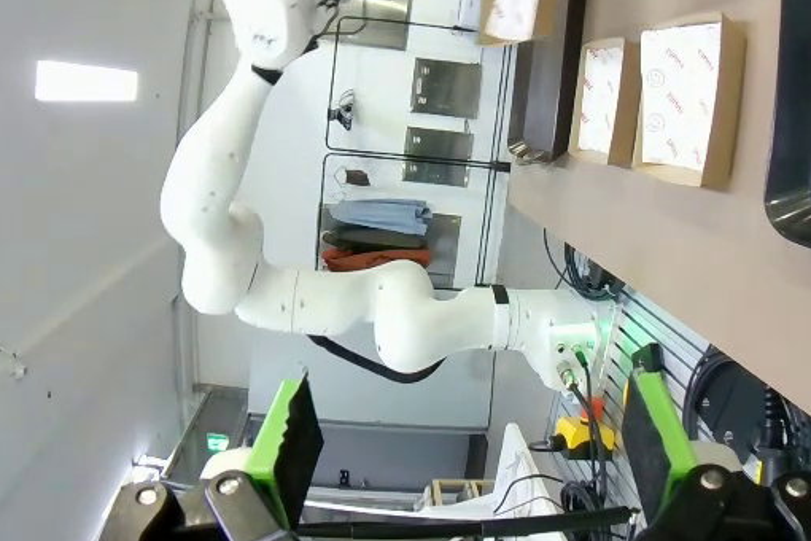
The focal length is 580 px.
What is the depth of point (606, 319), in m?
0.95
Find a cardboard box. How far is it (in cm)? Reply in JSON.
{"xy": [619, 110], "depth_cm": 60.4}
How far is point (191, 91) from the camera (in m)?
3.76
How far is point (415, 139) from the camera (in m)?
4.28
